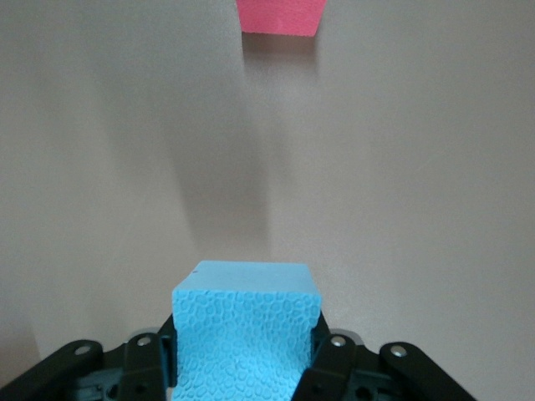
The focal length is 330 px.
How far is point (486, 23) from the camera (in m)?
0.260
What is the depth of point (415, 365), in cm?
10.1
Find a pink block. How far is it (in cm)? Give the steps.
Pixel: (277, 17)
Edges: (239, 18), (320, 18)
Apparent span = 320 - 239 = 81 px
Real span ≈ 5.9 cm
Distance from the camera = focal length × real span / apparent span = 330 × 5.9 / 81 = 24.0 cm
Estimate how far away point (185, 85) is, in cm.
26.7
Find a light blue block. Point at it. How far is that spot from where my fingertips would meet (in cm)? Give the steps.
Where the fingertips would meet: at (249, 326), depth ≈ 16.4 cm
Light blue block: at (246, 317), depth ≈ 12.2 cm
Forward = object depth - fingertip depth = 12.2 - 16.4 = -4.2 cm
Right of the fingertips ≈ 0.1 cm
Down from the fingertips ≈ -2.0 cm
Distance = √(forward² + right² + down²) = √((-4.2)² + 0.1² + (-2.0)²) = 4.7 cm
